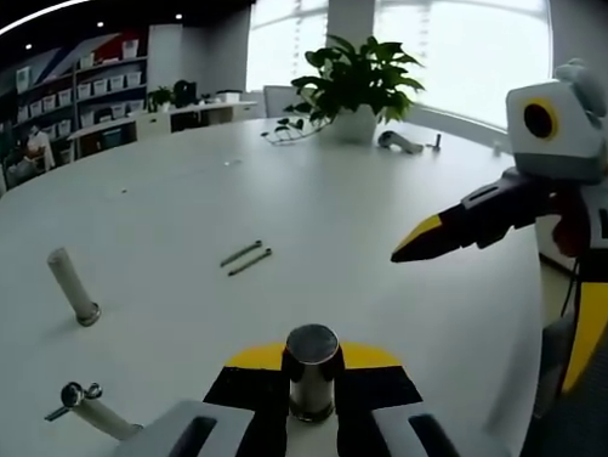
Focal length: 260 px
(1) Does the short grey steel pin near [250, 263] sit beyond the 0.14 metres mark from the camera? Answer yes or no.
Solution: yes
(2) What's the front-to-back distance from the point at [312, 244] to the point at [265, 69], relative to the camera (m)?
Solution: 3.05 metres
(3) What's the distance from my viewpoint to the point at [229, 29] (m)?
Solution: 3.52 metres
